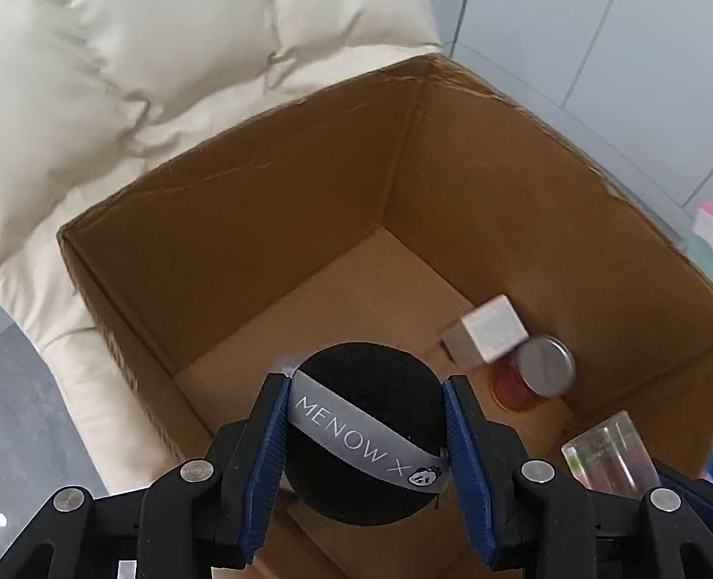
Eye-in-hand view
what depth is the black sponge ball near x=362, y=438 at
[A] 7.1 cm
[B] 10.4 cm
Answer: B
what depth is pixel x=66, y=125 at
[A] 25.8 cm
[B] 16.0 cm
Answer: A
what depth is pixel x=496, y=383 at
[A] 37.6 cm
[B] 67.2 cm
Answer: A
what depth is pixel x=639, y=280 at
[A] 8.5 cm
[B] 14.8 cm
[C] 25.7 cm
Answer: C
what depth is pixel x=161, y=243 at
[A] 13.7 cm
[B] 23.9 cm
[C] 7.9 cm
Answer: B
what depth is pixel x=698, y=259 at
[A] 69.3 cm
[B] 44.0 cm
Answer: B
